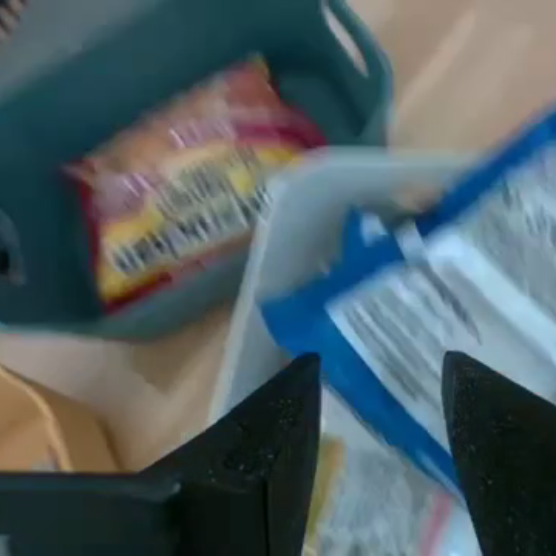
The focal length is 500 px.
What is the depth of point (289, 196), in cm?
18.9
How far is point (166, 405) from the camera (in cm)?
26.3
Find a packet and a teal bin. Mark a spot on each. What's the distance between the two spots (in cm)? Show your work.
Packet: at (169, 183), depth ≈ 24.5 cm
Teal bin: at (28, 283), depth ≈ 24.1 cm
Offset in the image plane ≈ 8.3 cm
Depth offset = 24.5 - 24.1 = 0.4 cm
Straight-line distance = √(offset in the image plane² + depth offset²) = √(8.3² + 0.4²) = 8.3 cm
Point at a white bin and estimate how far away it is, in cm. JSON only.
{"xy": [345, 178], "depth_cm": 19.3}
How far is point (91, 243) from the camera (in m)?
0.261
